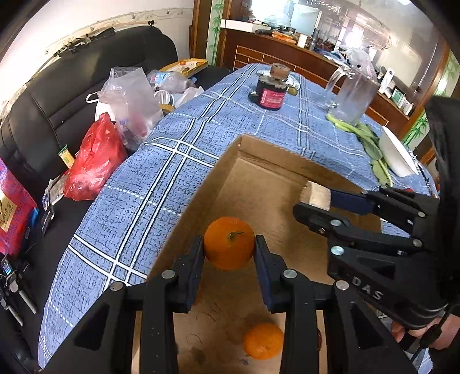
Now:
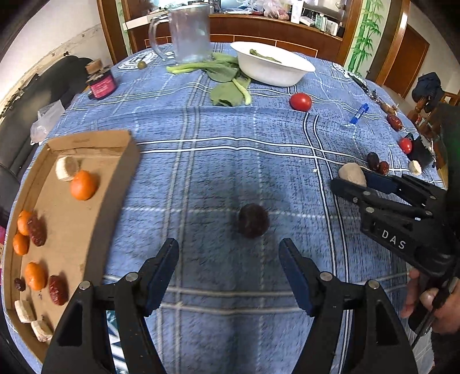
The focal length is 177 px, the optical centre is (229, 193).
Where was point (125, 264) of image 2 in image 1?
hidden
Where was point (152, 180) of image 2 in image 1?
hidden
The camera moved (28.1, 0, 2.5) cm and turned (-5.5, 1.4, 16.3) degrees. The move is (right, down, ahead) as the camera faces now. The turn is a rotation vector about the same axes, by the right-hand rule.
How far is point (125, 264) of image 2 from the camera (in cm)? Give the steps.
Same point in image 1: hidden, so can't triangulate
Depth ~ 12.9 cm
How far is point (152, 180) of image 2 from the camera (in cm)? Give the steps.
Same point in image 1: hidden, so can't triangulate
Depth ~ 16.9 cm
